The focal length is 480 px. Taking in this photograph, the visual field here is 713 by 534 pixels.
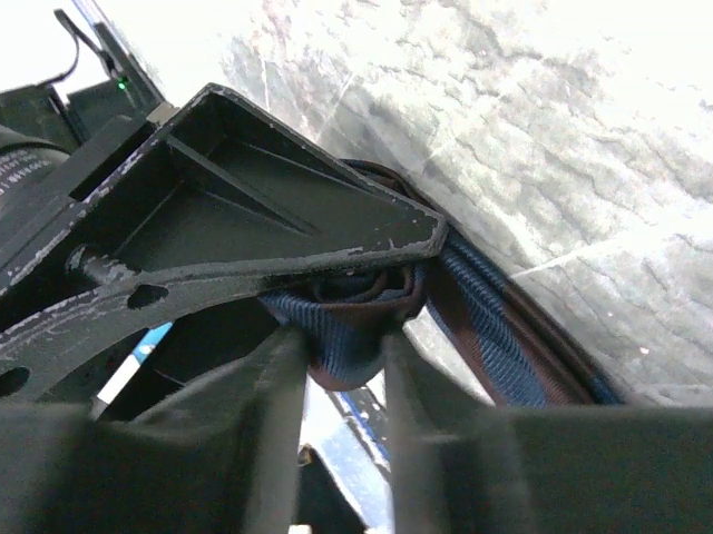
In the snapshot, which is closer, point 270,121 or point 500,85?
point 500,85

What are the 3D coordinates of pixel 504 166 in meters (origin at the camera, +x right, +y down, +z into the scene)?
(0.035, -0.024, 0.114)

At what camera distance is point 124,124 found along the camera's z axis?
143mm

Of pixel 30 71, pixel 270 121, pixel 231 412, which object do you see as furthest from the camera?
pixel 30 71

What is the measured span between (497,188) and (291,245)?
0.055 meters

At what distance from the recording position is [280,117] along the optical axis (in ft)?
0.715

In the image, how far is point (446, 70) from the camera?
11.4cm

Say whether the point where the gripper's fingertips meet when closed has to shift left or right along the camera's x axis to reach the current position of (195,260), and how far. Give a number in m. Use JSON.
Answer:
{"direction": "left", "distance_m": 0.038}

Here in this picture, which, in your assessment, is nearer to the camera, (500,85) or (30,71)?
(500,85)

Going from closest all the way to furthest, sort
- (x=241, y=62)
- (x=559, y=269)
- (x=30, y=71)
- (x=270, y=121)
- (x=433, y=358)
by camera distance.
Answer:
(x=559, y=269) < (x=270, y=121) < (x=433, y=358) < (x=241, y=62) < (x=30, y=71)

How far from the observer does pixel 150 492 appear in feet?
0.143

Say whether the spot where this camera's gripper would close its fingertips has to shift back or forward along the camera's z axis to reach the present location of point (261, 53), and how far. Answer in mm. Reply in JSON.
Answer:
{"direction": "forward", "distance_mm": 52}

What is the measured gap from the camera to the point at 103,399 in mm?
166

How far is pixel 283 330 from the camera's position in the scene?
126 mm

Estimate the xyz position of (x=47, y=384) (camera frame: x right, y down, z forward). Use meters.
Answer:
(-0.074, 0.028, 0.116)

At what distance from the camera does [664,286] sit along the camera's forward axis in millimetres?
93

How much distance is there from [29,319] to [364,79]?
108 millimetres

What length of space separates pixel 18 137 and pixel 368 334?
5.32 inches

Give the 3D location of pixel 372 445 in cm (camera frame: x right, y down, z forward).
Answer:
(1.3, 14.0, 38.0)

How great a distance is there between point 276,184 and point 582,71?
0.084 meters

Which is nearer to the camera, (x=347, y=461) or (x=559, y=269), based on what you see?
(x=559, y=269)

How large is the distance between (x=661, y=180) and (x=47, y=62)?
0.839 meters

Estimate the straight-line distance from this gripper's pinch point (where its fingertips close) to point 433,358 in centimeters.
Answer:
7.0

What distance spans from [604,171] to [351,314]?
68 millimetres

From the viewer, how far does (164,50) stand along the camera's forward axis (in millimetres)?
347

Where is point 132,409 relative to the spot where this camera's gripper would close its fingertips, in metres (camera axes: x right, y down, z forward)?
(-0.070, 0.029, 0.010)

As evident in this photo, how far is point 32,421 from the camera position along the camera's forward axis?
0.033 m
